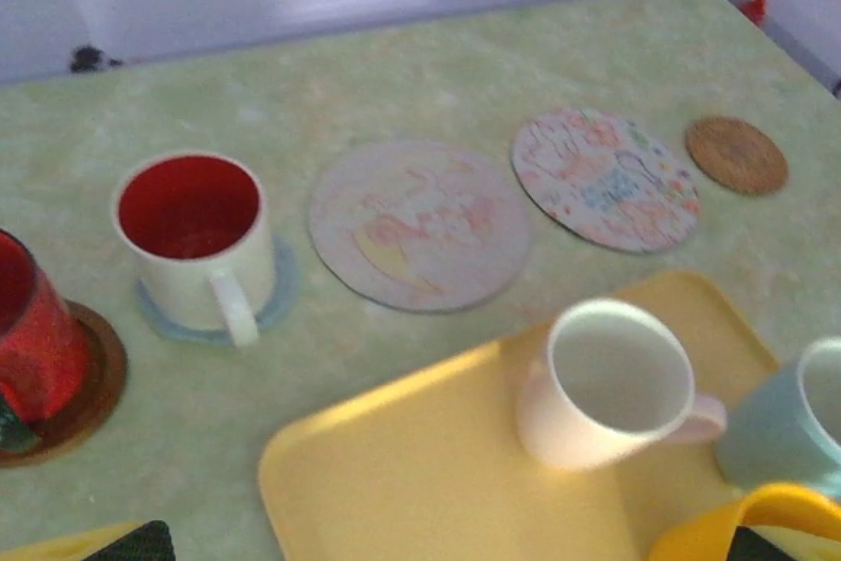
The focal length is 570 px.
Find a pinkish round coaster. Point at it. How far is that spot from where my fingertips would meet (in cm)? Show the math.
Where the fingertips would meet: at (446, 516), depth: about 9.5 cm
Pinkish round coaster: at (419, 223), depth: about 46.0 cm
Forward = object depth - fingertip depth = 46.0 - 9.5 = 36.5 cm
Right of the fingertips: about -1.8 cm
Down from the fingertips: about -12.2 cm
Straight-line distance = sqrt(forward^2 + right^2 + down^2) = sqrt(36.5^2 + (-1.8)^2 + (-12.2)^2) = 38.5 cm
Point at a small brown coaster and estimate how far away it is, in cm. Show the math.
Position in the image: (737, 153)
Edges: (688, 125), (783, 184)
Size in pixels = sqrt((783 - 688)^2 + (184 - 125)^2) = 112 px
Physical size: about 11.0 cm
Depth = focal length * physical size / size in pixels = 570 * 11.0 / 112 = 56.0 cm
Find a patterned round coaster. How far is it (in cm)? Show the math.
Position in the image: (604, 179)
Edges: (530, 122), (683, 241)
Size in pixels = sqrt((683 - 530)^2 + (241 - 122)^2) = 194 px
Physical size: about 18.1 cm
Depth = focal length * physical size / size in pixels = 570 * 18.1 / 194 = 53.2 cm
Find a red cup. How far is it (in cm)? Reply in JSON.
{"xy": [19, 332], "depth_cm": 26.7}
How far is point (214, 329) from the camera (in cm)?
37.6
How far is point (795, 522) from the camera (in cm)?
30.4
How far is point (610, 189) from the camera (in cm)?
51.8
